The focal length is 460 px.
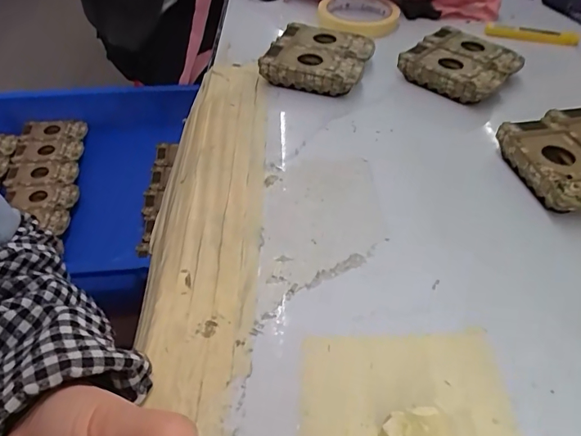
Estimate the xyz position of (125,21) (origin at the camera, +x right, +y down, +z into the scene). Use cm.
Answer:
(-31.7, -37.7, 89.1)

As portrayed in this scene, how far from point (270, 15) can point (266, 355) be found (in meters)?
0.517

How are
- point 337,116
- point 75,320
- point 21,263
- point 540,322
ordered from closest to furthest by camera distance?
point 75,320 → point 540,322 → point 21,263 → point 337,116

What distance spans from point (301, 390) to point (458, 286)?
120mm

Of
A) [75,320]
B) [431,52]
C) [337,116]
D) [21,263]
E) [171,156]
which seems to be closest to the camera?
[75,320]

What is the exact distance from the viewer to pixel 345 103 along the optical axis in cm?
43.6

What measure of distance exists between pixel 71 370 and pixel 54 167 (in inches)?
22.40

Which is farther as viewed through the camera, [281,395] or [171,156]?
[171,156]

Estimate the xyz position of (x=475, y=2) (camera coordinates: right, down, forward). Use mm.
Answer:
(233, -271, 585)

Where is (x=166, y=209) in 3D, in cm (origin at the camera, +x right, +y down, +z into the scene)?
(-9.0, -0.6, 33.8)

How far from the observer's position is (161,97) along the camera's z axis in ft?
2.530

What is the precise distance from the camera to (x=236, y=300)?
28.1 cm

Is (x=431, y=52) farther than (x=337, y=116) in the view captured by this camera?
Yes

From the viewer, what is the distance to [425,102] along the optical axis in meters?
0.453

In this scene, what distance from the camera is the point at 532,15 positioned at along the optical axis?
0.595 metres

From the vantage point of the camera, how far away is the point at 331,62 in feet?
1.479

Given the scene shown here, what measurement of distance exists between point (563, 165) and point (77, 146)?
2.193 feet

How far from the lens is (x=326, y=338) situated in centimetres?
26.7

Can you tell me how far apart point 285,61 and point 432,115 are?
0.149 metres

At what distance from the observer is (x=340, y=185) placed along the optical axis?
1.179ft

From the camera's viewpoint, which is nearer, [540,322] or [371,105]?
[540,322]

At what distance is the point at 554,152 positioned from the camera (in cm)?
35.4

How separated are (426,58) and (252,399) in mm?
365
